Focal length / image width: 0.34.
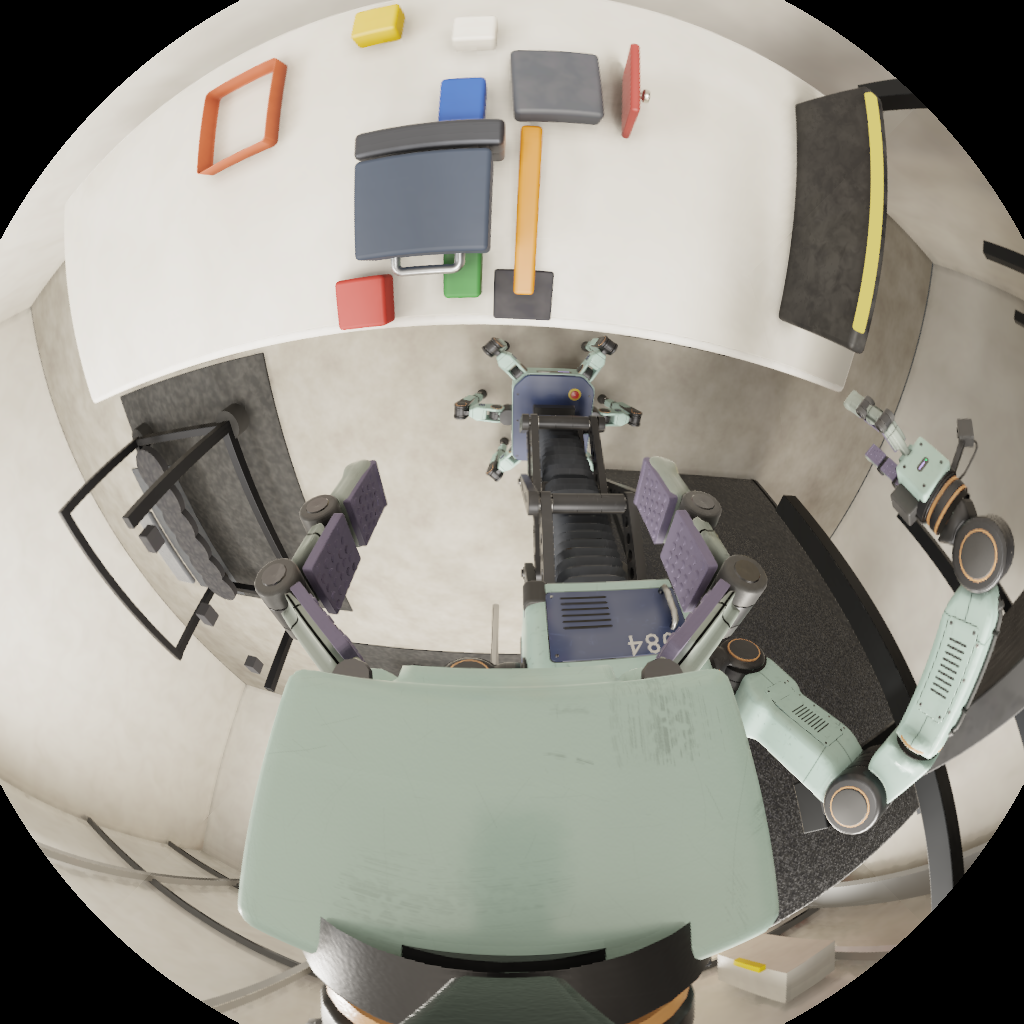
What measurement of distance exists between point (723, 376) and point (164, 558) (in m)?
4.775

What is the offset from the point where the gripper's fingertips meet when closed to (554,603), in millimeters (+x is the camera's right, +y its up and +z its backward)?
(66, -154, -384)

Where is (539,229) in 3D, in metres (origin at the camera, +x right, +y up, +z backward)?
(0.045, 0.462, -0.440)

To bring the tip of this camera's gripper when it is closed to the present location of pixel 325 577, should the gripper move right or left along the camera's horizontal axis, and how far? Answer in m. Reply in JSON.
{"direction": "left", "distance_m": 0.054}

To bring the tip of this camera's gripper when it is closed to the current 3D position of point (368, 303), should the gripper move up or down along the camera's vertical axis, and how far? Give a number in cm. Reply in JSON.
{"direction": "up", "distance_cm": 32.6}

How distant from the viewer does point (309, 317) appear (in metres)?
0.513

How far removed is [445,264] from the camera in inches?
16.75

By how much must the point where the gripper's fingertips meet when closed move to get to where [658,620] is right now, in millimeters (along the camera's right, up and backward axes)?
(228, -182, -352)

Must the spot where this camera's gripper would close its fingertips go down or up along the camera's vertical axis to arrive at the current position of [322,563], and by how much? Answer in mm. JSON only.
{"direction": "down", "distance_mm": 29}

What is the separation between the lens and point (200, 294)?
429mm

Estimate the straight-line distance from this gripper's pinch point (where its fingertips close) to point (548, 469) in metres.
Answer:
0.841

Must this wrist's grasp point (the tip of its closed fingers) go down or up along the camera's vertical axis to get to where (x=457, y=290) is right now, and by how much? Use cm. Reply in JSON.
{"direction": "up", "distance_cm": 33.7}

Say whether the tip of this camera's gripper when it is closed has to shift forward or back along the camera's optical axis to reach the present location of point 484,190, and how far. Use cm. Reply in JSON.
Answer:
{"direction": "forward", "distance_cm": 17.7}

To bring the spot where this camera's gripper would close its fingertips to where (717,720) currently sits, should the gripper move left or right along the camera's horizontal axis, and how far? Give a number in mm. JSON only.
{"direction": "right", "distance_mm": 32}

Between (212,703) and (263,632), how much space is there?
265.8cm

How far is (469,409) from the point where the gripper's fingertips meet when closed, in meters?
1.266

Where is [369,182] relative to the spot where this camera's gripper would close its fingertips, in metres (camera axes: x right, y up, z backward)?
(-0.191, 0.430, -0.153)

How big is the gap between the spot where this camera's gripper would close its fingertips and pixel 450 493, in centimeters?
179.2

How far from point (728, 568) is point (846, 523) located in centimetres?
340.7

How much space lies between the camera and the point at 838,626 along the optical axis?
0.967 meters
